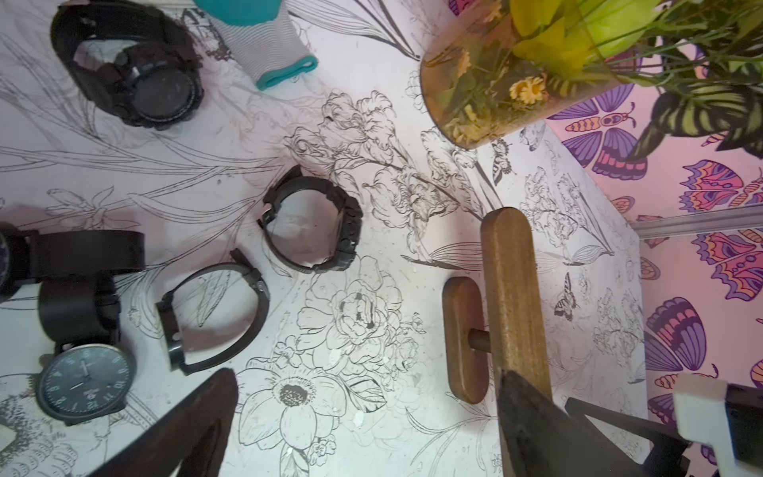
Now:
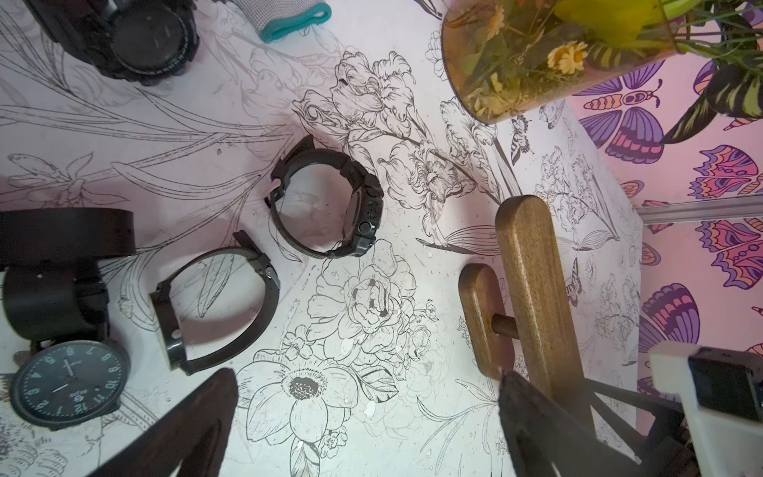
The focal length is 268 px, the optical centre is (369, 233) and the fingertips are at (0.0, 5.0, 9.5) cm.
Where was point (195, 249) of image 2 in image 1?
[196, 265]
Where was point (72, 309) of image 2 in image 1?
[91, 316]
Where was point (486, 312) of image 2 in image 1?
[464, 324]
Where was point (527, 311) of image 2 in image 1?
[501, 319]
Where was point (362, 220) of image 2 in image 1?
[342, 237]
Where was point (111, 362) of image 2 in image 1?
[120, 364]
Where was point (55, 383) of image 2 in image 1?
[72, 381]
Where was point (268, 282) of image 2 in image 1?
[260, 294]
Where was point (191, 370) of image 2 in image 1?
[189, 371]
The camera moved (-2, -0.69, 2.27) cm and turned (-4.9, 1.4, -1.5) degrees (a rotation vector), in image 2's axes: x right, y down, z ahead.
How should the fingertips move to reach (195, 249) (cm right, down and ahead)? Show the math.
Same point in image 1: (196, 265)
Lens distortion: small, but non-square pixels can throw off triangulation
Depth ~ 16.9 cm
Right of the camera = (x - centre x) * depth / focal length = (195 - 369) * 16.9 / 268 = -11.0 cm
Down from the camera = (y - centre y) * depth / focal length = (249 - 233) * 16.9 / 268 = 1.0 cm
Offset = (right, down, depth) - fingertips = (-11.0, 1.0, 16.9) - (0.0, 5.0, 9.5) = (-11.0, -4.0, 7.4) cm
Would closing now pinch that exact spot? no
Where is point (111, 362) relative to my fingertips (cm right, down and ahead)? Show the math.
Same point in image 1: (120, 364)
Lens distortion: small
With the camera's turn undone = (120, 364) rotated by (4.9, -1.4, 1.5) degrees = (114, 333)
Disparity in y = 333 - 362 = -29 px
Pixels from centre = 333 - 233 = 100 px
Depth = (focal length * move down - pixels from centre * move ahead) / disparity = (268 * (-0.69) - 100 * 2.27) / (-29) = (-184.92 - 227) / (-29) = -411.92 / (-29) = 14.2 cm
Right of the camera ~ -13.7 cm
Down from the camera ~ 6.4 cm
Offset = (right, down, depth) - fingertips = (-13.7, 6.4, 14.2) - (0.0, 5.0, 9.5) = (-13.7, 1.4, 4.7) cm
Would closing now pinch that exact spot? no
